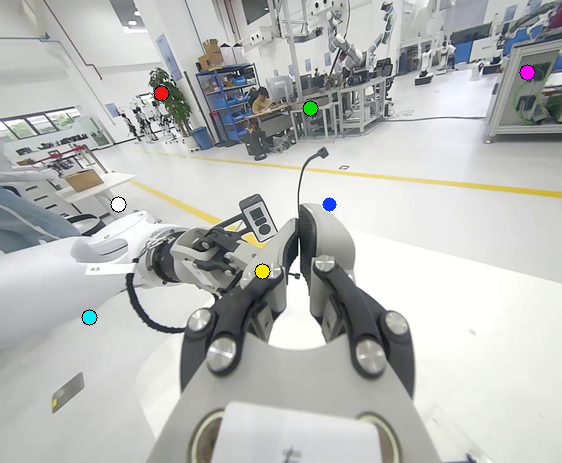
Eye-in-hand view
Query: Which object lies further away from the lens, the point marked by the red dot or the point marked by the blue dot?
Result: The point marked by the red dot.
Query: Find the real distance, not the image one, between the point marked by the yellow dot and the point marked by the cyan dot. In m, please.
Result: Approx. 2.12 metres.
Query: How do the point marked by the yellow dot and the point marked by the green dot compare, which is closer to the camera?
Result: The point marked by the yellow dot.
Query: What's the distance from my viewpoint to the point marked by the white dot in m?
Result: Approx. 2.20 metres.
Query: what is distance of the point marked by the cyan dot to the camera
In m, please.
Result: Approx. 1.42 metres.
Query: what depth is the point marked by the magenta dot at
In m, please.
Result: Approx. 1.97 metres.
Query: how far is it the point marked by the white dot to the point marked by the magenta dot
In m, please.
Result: Approx. 4.56 metres.
